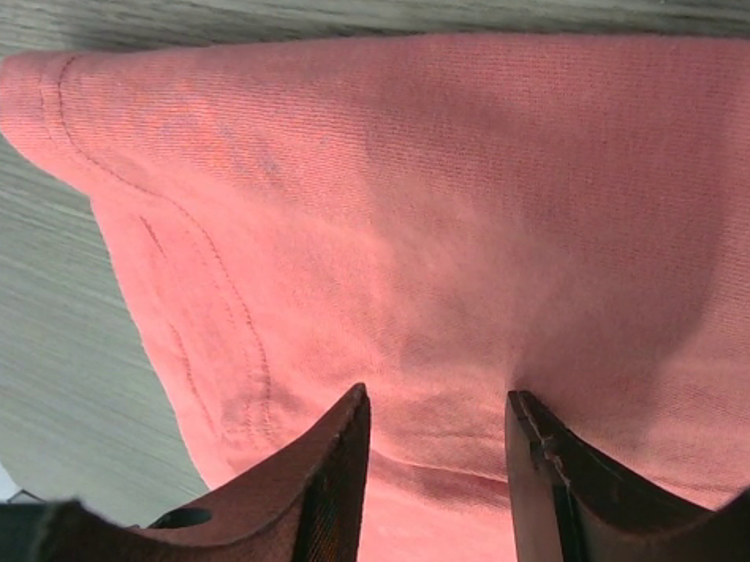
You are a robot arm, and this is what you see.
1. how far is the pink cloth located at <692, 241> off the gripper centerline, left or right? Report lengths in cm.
Maybe 4.1 cm to the right.
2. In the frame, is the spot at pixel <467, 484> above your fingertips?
No.
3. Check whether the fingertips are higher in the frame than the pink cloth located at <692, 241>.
No.
